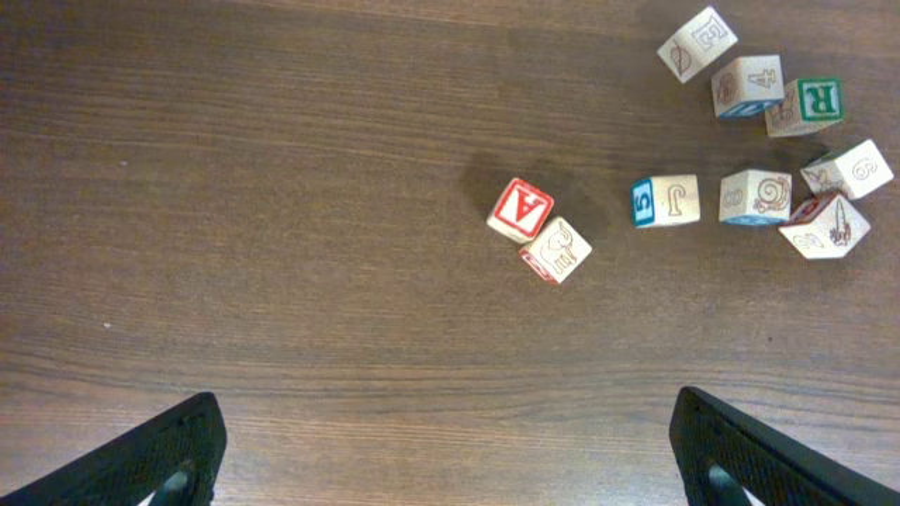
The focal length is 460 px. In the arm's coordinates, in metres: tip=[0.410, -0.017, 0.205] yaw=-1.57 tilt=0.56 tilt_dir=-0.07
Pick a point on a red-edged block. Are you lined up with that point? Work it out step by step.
Red-edged block: at (521, 212)
Going straight down, the gripper lands at: (435, 337)
Offset right in the image ≈ 0.052 m
Offset up in the image ≈ 0.079 m
Image right, in the arm's axes = (cos(yaw), sin(yaw)) = (cos(-1.57), sin(-1.57)) = (0.001, -1.000)
Image up, in the arm's axes = (-sin(yaw), cos(yaw)) = (1.000, 0.001)
Move = offset right × image right + offset up × image up = 0.052 × (0.001, -1.000) + 0.079 × (1.000, 0.001) = (0.079, -0.052) m
Target = tip + move = (0.410, -0.017) + (0.079, -0.052) = (0.489, -0.069) m
Distance to move = √(0.079² + (-0.052)²) = 0.095 m
Lined up (within 0.02 m)? 0.095 ≥ 0.02, so no
